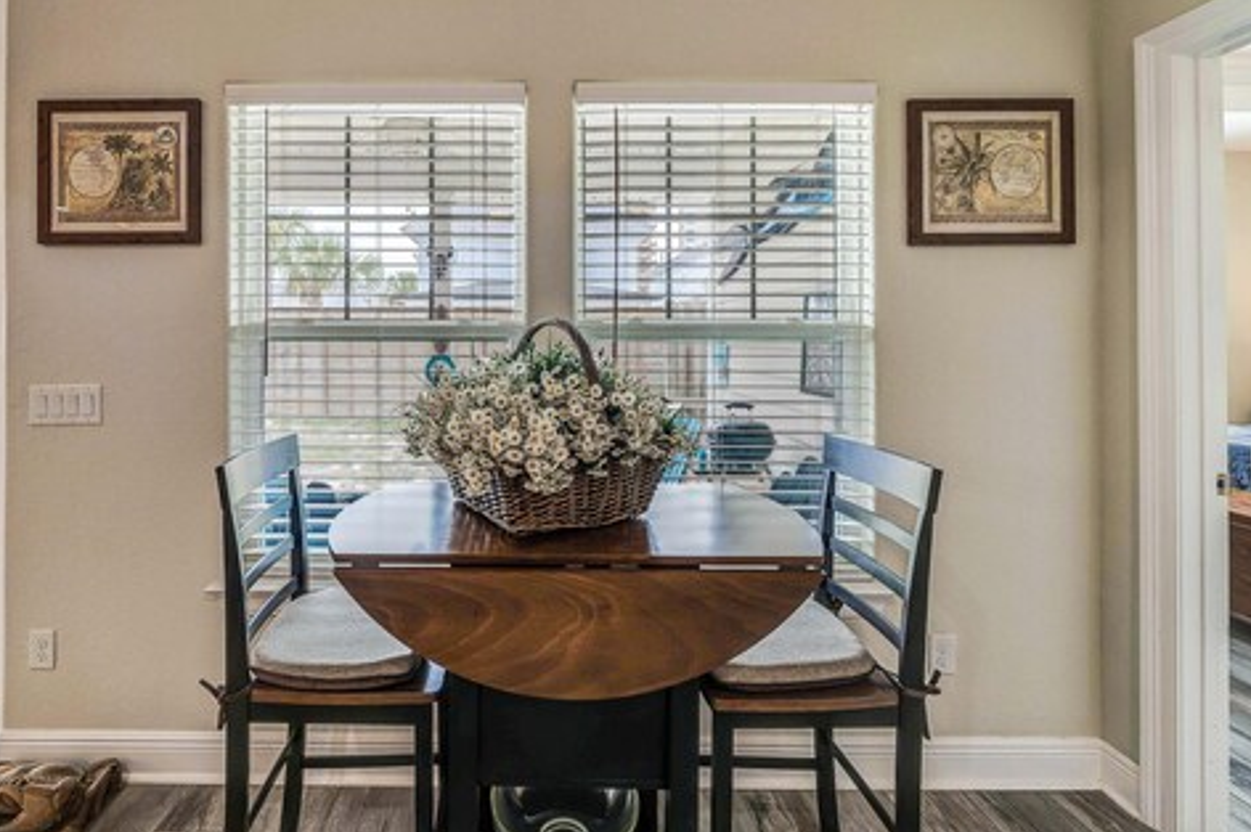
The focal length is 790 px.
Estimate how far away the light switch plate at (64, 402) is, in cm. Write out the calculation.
Endpoints: (27, 404), (102, 404)
Physical size ≈ 20.6 cm
Apparent size = 102 - 27 = 75 px
Depth = focal length · physical size / apparent size = 790 · 20.6 / 75 = 217.0 cm
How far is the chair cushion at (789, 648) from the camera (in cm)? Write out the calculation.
Endpoints: (716, 670), (874, 670)
Physical size ≈ 30.5 cm
Apparent size = 874 - 716 = 158 px
Depth = focal length · physical size / apparent size = 790 · 30.5 / 158 = 152.5 cm
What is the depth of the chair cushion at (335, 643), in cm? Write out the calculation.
Endpoints: (249, 662), (421, 662)
Physical size ≈ 33.8 cm
Apparent size = 421 - 249 = 172 px
Depth = focal length · physical size / apparent size = 790 · 33.8 / 172 = 155.2 cm
